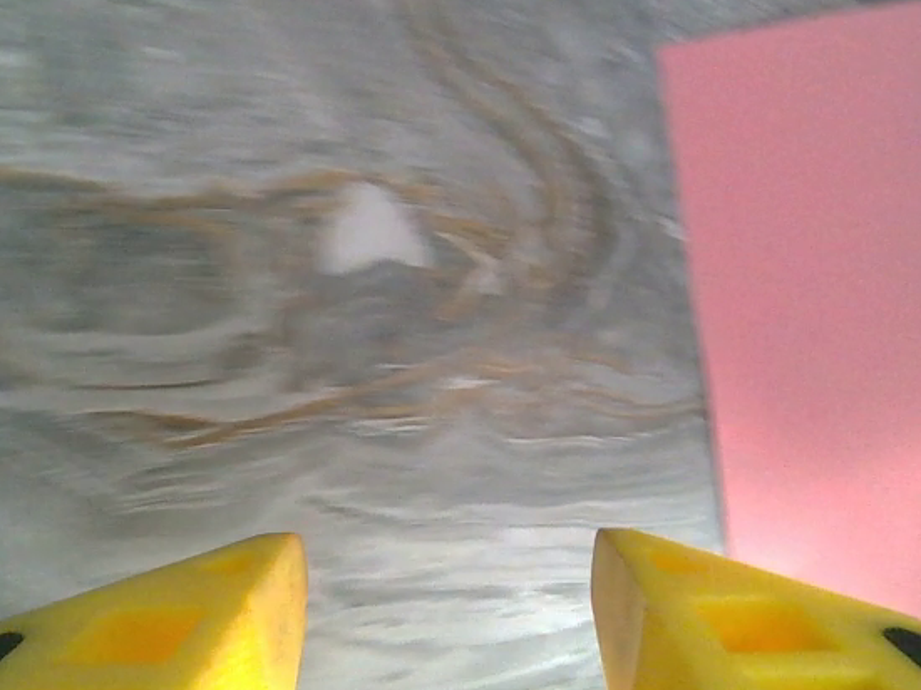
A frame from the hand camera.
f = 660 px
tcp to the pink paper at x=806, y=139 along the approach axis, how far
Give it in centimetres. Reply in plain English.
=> The approach depth from the fingertips to the pink paper at x=806, y=139 is about 11cm.
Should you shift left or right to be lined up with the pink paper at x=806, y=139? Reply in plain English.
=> In this image, the pink paper at x=806, y=139 sits on the gripper's right.
